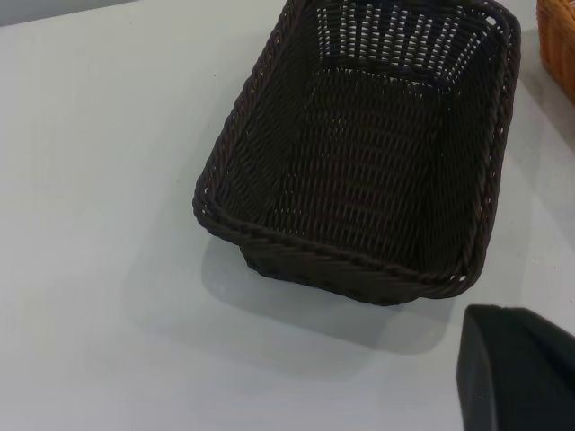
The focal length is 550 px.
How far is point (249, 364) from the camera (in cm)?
42.7
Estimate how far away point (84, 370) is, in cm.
42.7
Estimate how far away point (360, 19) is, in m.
0.54
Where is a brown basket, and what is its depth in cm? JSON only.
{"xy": [350, 177], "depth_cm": 50.3}
